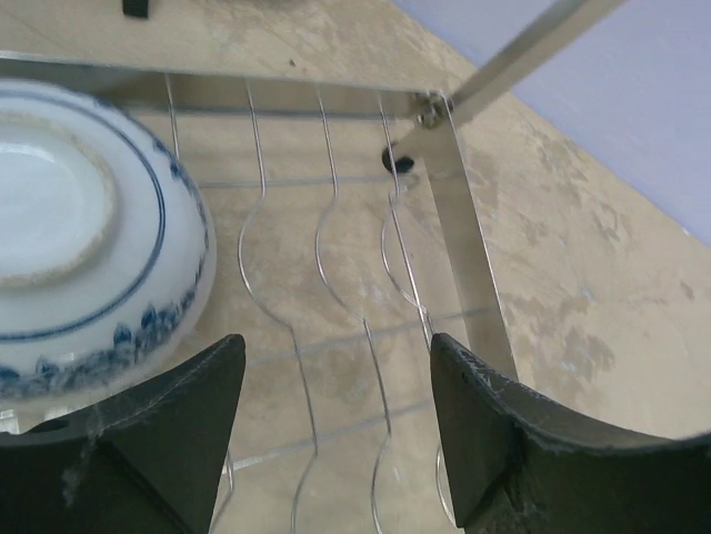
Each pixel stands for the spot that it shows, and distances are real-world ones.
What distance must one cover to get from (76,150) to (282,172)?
15.0 cm

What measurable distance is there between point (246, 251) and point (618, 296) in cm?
32.9

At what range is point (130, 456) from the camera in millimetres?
72

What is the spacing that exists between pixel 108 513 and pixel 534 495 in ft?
0.212

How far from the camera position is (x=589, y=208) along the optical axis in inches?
15.49

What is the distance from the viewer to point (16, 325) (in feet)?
0.384

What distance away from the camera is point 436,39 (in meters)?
0.351

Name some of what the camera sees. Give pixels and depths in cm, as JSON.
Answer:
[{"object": "blue-and-white bowl", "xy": [77, 245], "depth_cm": 11.8}]

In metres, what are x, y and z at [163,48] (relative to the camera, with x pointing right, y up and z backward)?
(-0.114, 0.129, -0.248)

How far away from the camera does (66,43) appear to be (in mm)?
225

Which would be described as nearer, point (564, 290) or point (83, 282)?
point (83, 282)

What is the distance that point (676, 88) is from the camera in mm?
338

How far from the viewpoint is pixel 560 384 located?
13.04 inches

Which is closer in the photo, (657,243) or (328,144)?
(328,144)

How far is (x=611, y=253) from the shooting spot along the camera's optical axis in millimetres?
394

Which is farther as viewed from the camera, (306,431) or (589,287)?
(589,287)

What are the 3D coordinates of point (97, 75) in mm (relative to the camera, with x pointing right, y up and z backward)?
(-100, 74, -162)

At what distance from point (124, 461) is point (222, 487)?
0.546ft
